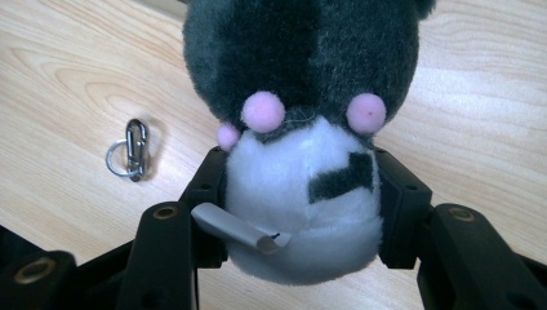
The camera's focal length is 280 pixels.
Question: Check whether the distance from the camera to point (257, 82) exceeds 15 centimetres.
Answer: no

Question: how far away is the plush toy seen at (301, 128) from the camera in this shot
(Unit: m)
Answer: Roughly 0.069 metres from the viewpoint.

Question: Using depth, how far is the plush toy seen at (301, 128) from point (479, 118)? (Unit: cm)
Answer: Roughly 18.0 centimetres in a straight line.

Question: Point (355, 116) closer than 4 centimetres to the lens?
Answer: no

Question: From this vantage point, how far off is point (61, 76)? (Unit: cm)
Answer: 22.9 centimetres.

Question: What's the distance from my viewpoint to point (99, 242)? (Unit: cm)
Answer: That's 22.6 centimetres.

